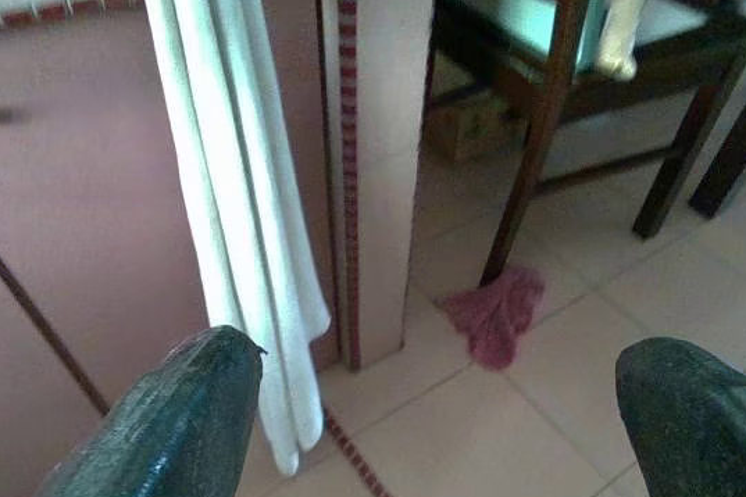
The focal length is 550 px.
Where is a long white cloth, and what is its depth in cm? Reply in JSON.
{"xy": [241, 231], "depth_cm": 48.8}
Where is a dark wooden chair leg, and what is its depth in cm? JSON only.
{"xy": [534, 149], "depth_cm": 84.5}
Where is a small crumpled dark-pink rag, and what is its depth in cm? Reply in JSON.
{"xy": [496, 311], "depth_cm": 110.4}
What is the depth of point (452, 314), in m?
1.10
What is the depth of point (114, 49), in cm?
41.8
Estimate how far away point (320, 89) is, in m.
0.58
